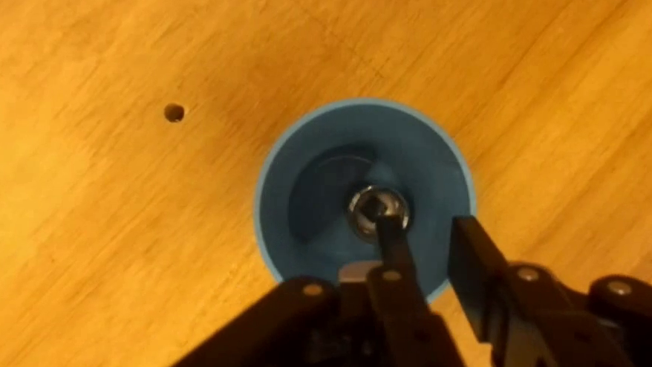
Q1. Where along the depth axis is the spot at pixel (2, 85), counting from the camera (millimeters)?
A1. 265

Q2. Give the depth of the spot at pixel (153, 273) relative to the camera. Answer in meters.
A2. 0.266

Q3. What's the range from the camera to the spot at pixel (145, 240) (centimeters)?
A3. 26.6

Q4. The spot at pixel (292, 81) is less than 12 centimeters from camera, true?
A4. Nope.

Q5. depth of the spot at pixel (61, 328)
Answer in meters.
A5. 0.265

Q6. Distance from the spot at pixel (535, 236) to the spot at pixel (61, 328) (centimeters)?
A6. 23.7

